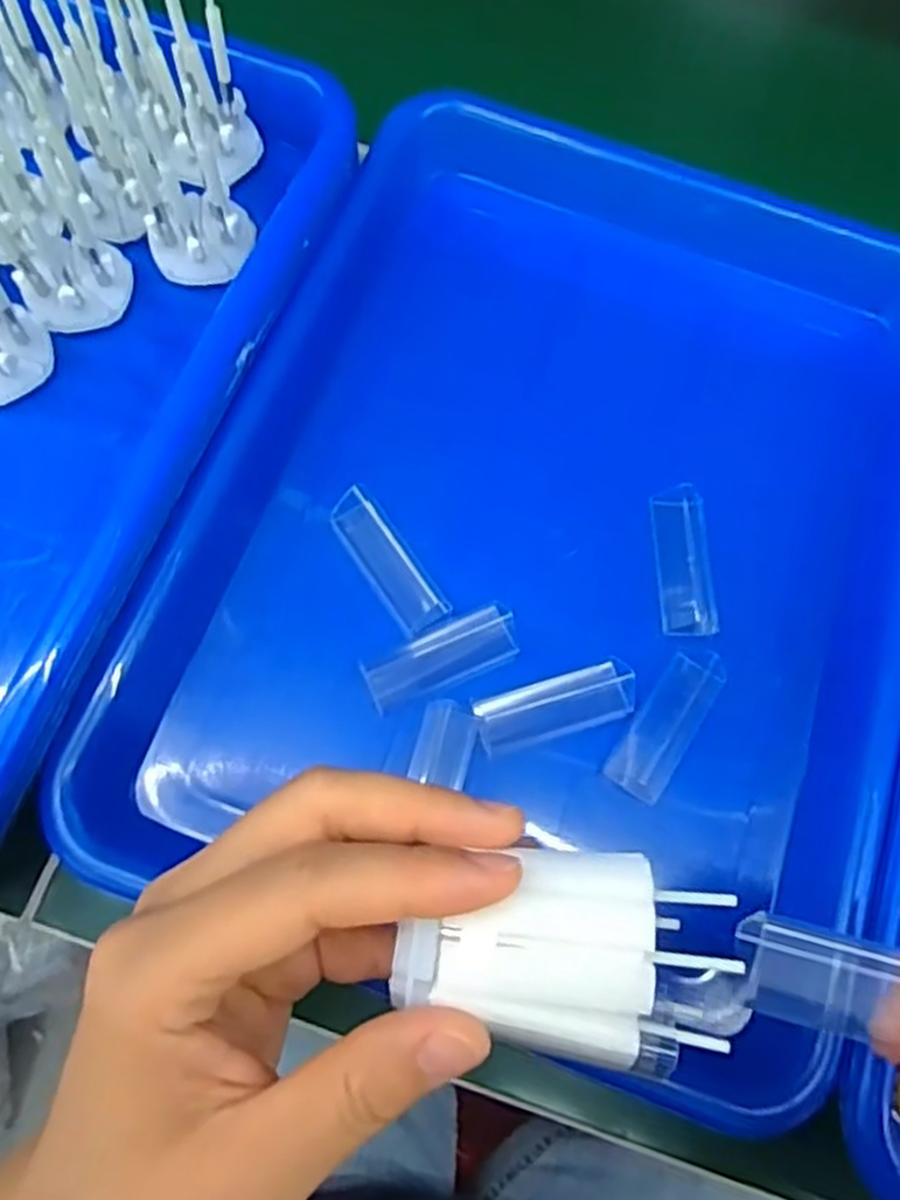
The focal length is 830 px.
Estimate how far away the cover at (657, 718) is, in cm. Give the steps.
Endpoints: (711, 654), (627, 794)
Real size ≈ 5.6 cm
Size in the image = √((711 − 627)² + (794 − 654)²) = 163 px
Depth = focal length × real size ÷ size in the image = 830 × 5.6 ÷ 163 = 28.5 cm
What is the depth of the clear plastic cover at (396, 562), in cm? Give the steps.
Endpoints: (339, 501), (432, 627)
Real size ≈ 5.6 cm
Size in the image = √((432 − 339)² + (627 − 501)²) = 157 px
Depth = focal length × real size ÷ size in the image = 830 × 5.6 ÷ 157 = 29.6 cm
